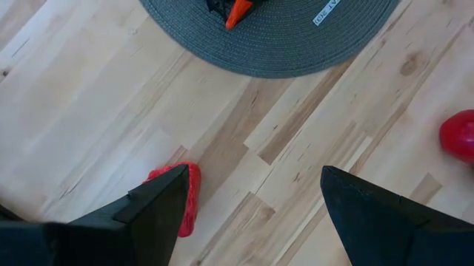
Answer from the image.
Project the fingertip-to-red pepper at (456, 129) vector onto the approach axis: how long is it? Answer in a sentence.
=> To be level with the red pepper at (456, 129), the gripper must still advance 18.6 centimeters.
Q: lateral offset of the red pepper at (456, 129) from the end effector's fingertips. Answer in a sentence.
=> To be in line with the red pepper at (456, 129), the fingertips should slide 26.2 centimeters to the right.
